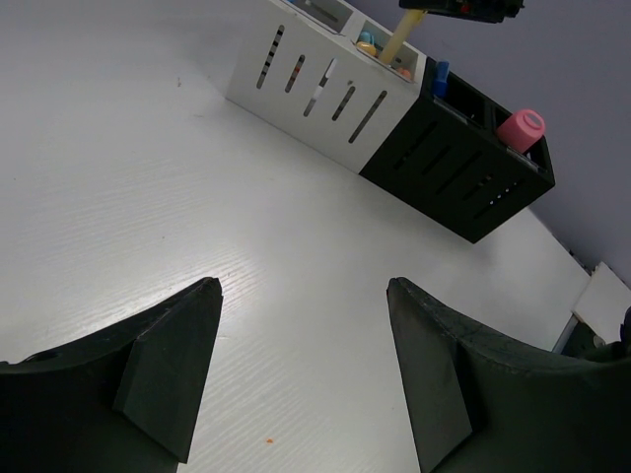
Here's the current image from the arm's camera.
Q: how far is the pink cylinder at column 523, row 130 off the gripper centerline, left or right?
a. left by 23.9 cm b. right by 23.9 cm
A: b
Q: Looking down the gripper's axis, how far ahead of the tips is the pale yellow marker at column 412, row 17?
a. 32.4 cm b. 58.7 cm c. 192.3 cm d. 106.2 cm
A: a
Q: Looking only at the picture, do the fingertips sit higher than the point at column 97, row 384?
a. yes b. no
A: a
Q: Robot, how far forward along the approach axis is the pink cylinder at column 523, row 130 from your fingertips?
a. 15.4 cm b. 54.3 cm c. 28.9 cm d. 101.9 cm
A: c
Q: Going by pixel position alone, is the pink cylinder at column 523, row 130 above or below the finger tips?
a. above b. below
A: a
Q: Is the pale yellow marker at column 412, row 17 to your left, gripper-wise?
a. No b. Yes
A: a
